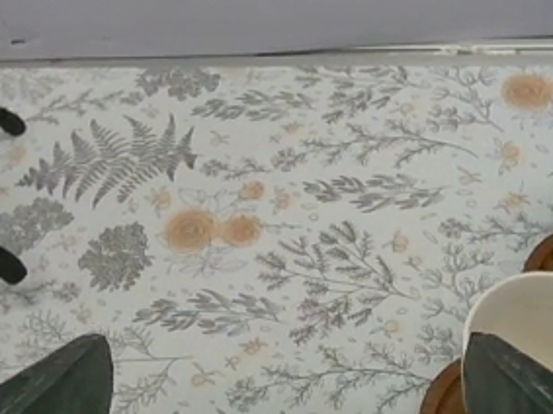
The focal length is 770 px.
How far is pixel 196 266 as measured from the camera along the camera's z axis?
57.2 cm

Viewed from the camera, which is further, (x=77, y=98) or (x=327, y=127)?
(x=77, y=98)

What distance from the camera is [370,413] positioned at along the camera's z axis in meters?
0.478

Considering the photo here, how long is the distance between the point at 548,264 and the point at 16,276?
368 millimetres

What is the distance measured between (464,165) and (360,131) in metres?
0.090

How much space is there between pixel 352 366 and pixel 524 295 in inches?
5.80

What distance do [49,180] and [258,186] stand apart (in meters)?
0.183

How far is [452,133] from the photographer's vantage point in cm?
60.5

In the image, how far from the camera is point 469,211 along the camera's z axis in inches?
21.96

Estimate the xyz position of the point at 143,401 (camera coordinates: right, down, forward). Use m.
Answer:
(-0.089, 0.131, 0.512)

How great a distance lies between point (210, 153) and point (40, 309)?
18.4cm

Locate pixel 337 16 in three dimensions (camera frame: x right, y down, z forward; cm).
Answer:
(5.4, -16.7, 68.5)

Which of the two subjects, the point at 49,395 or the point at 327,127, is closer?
the point at 49,395

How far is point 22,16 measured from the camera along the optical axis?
0.745 meters

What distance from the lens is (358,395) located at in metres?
0.486

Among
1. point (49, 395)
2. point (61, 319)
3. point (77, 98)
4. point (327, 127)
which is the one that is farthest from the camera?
point (77, 98)

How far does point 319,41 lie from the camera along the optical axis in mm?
709

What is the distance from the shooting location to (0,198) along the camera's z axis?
2.141ft

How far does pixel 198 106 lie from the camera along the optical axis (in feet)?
2.219

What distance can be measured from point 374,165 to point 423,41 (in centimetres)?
15.5

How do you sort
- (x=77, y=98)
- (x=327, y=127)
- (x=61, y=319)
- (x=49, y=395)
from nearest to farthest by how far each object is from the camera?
(x=49, y=395), (x=61, y=319), (x=327, y=127), (x=77, y=98)

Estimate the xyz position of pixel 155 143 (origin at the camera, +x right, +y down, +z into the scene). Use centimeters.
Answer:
(-10.2, -5.3, 65.9)
